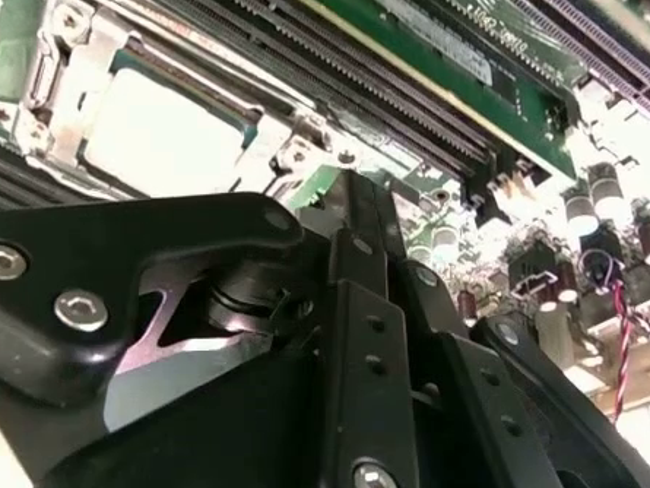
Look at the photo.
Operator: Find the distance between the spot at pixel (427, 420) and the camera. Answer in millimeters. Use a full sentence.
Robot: The range from the camera to the spot at pixel (427, 420) is 87 mm.
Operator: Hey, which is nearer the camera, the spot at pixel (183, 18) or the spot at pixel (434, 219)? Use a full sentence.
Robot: Of the spot at pixel (183, 18) and the spot at pixel (434, 219), nearest the camera position is the spot at pixel (183, 18).
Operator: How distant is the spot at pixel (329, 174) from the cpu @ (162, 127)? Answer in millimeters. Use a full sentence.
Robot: Between the cpu @ (162, 127) and the spot at pixel (329, 174), the distance is 50 mm.
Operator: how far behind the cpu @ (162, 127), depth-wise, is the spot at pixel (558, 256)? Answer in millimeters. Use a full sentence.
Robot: The front-to-back separation from the cpu @ (162, 127) back to the spot at pixel (558, 256) is 26 mm.
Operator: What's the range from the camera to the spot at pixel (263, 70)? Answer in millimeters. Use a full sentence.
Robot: From the lens, the spot at pixel (263, 70) is about 152 mm away.
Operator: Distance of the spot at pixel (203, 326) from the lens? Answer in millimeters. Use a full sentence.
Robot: The spot at pixel (203, 326) sits 110 mm from the camera.
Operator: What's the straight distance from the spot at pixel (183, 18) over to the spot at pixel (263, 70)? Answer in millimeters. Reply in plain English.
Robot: Straight-line distance, the spot at pixel (183, 18) to the spot at pixel (263, 70): 24 mm.
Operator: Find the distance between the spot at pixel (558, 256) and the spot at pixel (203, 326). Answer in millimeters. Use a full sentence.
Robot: The 3D distance between the spot at pixel (558, 256) and the spot at pixel (203, 326) comes to 127 mm.
